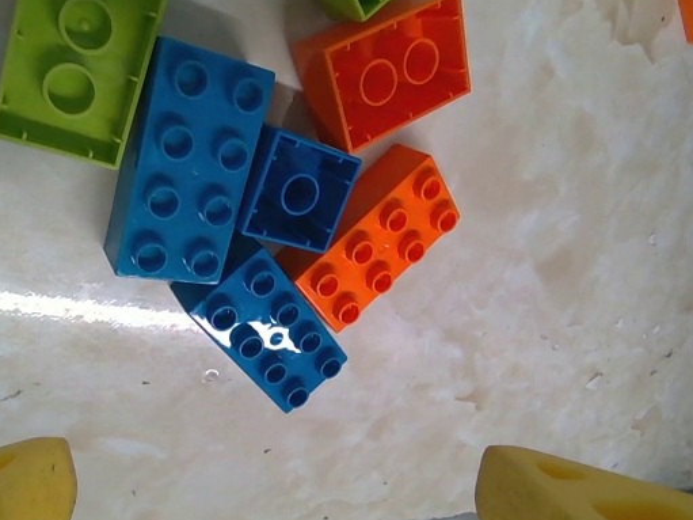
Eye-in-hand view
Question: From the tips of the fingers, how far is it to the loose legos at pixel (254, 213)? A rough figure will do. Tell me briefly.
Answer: approx 84mm

